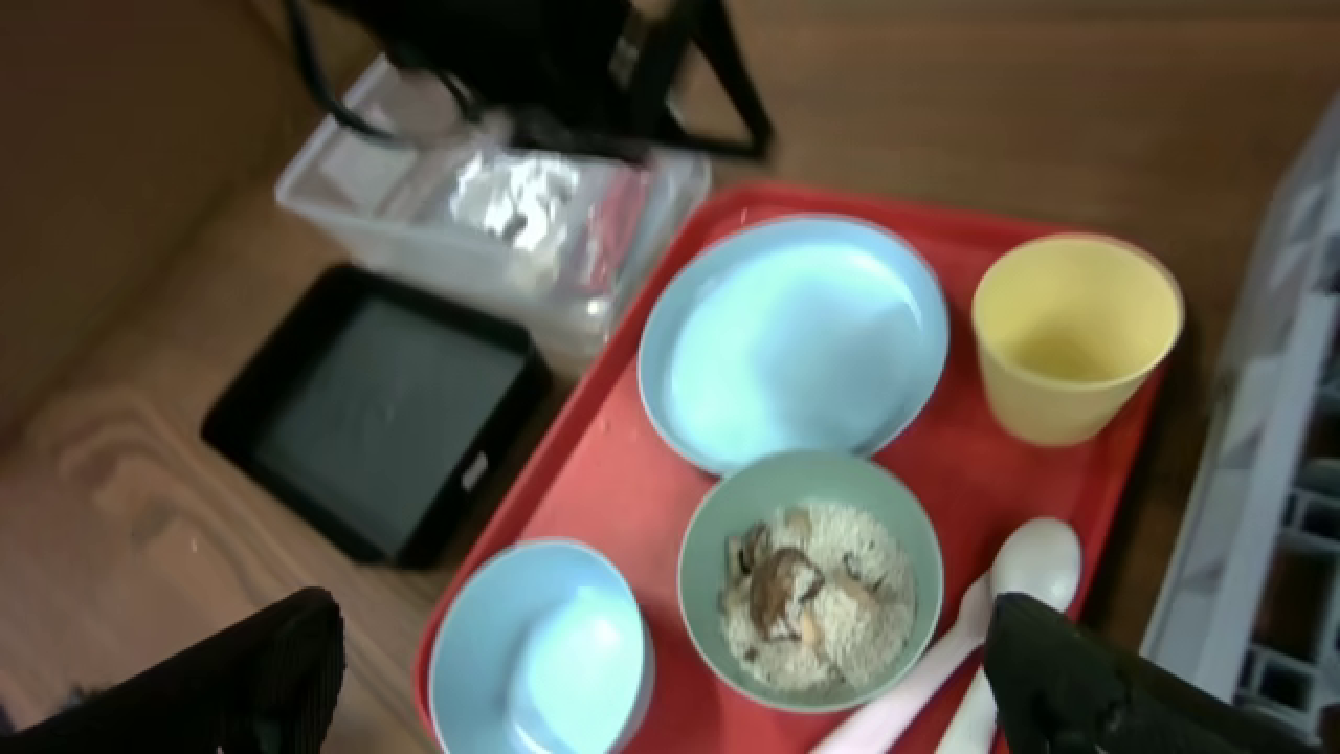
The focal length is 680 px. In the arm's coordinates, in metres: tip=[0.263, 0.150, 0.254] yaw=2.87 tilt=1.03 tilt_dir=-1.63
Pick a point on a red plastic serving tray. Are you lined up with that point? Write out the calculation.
Red plastic serving tray: at (608, 491)
Spot straight below the gripper: (856, 750)
Error right in the picture ≈ -0.130 m
Error up in the picture ≈ 0.143 m
Picture right, in the arm's axes = (cos(yaw), sin(yaw)) = (cos(2.87), sin(2.87)) = (-0.963, 0.268)
Picture up, in the arm's axes = (-sin(yaw), cos(yaw)) = (-0.268, -0.963)
Move = error right × picture right + error up × picture up = -0.130 × (-0.963, 0.268) + 0.143 × (-0.268, -0.963) = (0.087, -0.173) m
New position = tip + move = (0.263, 0.150) + (0.087, -0.173) = (0.350, -0.023) m
Distance to move = √(0.087² + (-0.173)²) = 0.194 m
Lined up (within 0.02 m)? 0.194 ≥ 0.02, so no
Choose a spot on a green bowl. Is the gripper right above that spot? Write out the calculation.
Green bowl: at (798, 478)
Spot straight below the gripper: (856, 750)
Error right in the picture ≈ -0.009 m
Error up in the picture ≈ 0.123 m
Picture right, in the arm's axes = (cos(yaw), sin(yaw)) = (cos(2.87), sin(2.87)) = (-0.963, 0.268)
Picture up, in the arm's axes = (-sin(yaw), cos(yaw)) = (-0.268, -0.963)
Move = error right × picture right + error up × picture up = -0.009 × (-0.963, 0.268) + 0.123 × (-0.268, -0.963) = (-0.024, -0.121) m
New position = tip + move = (0.263, 0.150) + (-0.024, -0.121) = (0.239, 0.029) m
Distance to move = √((-0.024)² + (-0.121)²) = 0.123 m
Lined up (within 0.02 m)? 0.123 ≥ 0.02, so no
